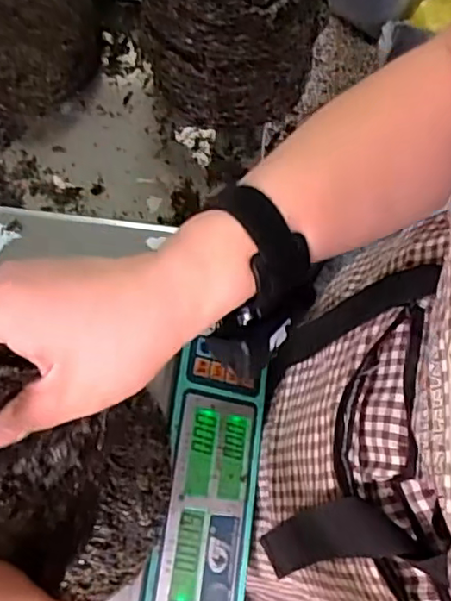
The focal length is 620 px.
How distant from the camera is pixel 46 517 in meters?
0.37

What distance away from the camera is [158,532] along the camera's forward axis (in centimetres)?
46.2

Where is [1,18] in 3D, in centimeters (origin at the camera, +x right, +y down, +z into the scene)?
(-28.1, -35.4, 77.4)

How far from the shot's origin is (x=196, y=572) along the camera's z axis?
1.674ft

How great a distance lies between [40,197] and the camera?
0.77m

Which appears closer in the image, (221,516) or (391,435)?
(391,435)

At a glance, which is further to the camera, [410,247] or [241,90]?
[241,90]

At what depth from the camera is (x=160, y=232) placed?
54.8cm

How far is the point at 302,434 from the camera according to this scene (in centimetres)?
42.1

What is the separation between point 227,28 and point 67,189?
0.924ft

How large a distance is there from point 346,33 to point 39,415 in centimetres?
158.5

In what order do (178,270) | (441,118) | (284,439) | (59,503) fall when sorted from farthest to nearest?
(284,439), (59,503), (441,118), (178,270)

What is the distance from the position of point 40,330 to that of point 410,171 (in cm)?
21.2

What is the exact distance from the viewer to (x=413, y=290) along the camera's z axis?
1.144ft

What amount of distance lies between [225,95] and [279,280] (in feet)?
1.56

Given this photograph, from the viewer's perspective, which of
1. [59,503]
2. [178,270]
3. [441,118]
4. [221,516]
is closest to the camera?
[178,270]

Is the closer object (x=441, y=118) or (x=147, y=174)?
(x=441, y=118)

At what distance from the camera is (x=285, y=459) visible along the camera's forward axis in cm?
44.6

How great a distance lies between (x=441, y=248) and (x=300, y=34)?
40.4cm

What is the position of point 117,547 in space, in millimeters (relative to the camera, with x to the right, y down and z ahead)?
(-78, 179, 456)

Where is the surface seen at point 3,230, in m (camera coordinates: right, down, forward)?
(-0.194, -0.061, 0.543)

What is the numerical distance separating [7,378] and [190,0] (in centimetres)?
48.1

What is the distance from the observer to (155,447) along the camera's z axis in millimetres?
475
